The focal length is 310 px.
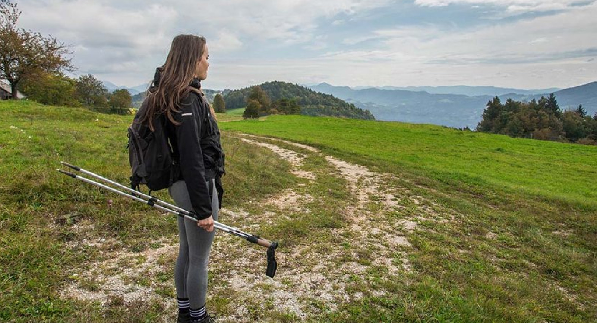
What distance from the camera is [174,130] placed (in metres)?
2.70

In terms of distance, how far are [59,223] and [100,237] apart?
0.81 meters

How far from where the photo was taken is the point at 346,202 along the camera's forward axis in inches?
378

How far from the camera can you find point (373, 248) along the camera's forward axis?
6.27 m

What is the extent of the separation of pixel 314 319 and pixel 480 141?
101 ft

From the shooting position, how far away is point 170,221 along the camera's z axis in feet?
20.4

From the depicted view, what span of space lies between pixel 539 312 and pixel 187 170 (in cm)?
518

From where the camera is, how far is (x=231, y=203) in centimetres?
806

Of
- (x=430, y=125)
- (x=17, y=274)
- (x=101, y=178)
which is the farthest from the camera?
(x=430, y=125)

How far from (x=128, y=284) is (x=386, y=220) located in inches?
241

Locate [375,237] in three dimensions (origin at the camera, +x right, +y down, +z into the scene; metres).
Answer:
(1.69, 1.68, 6.89)

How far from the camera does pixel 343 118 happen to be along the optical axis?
4770cm

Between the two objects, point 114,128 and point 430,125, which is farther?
point 430,125

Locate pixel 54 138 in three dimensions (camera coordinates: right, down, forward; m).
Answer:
(-7.64, -0.72, 9.55)

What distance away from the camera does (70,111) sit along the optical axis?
1797 cm

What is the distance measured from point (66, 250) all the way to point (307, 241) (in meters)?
4.05

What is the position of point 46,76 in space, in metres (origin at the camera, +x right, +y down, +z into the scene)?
(-23.55, -7.98, 28.46)

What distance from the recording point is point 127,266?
459 cm

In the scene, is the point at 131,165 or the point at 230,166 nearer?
the point at 131,165

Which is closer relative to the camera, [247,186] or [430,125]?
[247,186]

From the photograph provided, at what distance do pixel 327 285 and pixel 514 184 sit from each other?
13.3 m

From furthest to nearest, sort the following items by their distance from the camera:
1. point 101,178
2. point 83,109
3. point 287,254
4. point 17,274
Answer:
point 83,109
point 287,254
point 17,274
point 101,178

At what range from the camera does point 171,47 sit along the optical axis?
2.83 m
